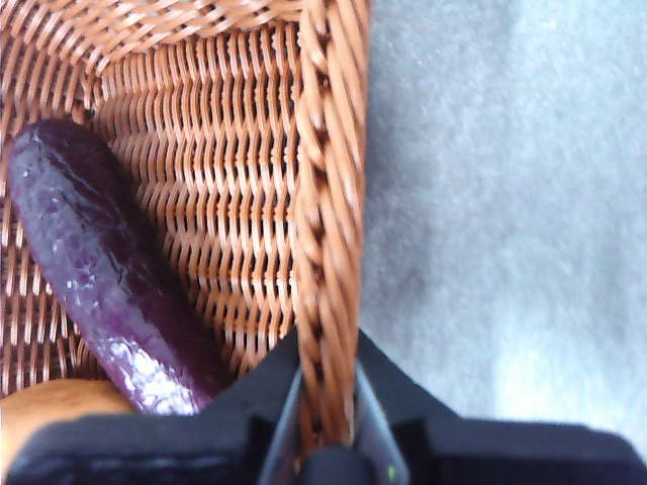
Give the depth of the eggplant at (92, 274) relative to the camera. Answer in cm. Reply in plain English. The eggplant at (92, 274) has a depth from the camera of 16 cm.
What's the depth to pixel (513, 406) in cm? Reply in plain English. From the look of it, pixel (513, 406) is 15 cm from the camera.
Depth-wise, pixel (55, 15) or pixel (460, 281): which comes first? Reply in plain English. Of the two, pixel (55, 15) and pixel (460, 281), the one nearest the camera is pixel (460, 281).
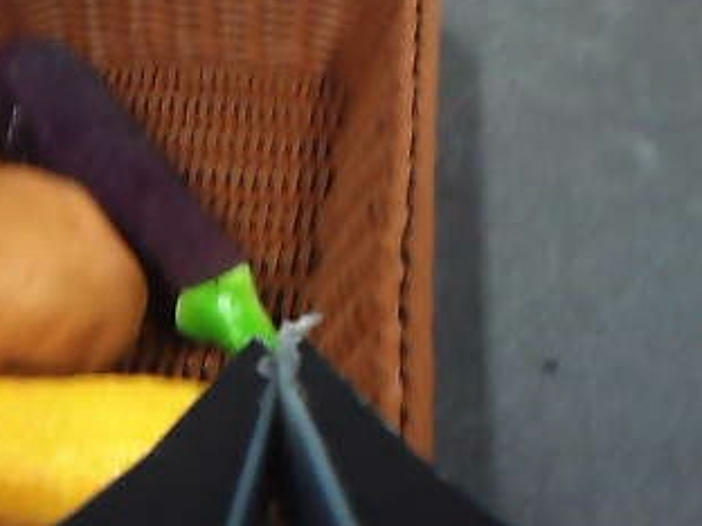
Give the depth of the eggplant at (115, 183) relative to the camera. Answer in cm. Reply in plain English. The eggplant at (115, 183) has a depth from the camera of 31 cm.
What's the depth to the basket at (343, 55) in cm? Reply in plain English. From the look of it, the basket at (343, 55) is 40 cm from the camera.
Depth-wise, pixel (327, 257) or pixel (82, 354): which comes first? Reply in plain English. Of the two, pixel (327, 257) and pixel (82, 354), the one nearest the camera is pixel (82, 354).
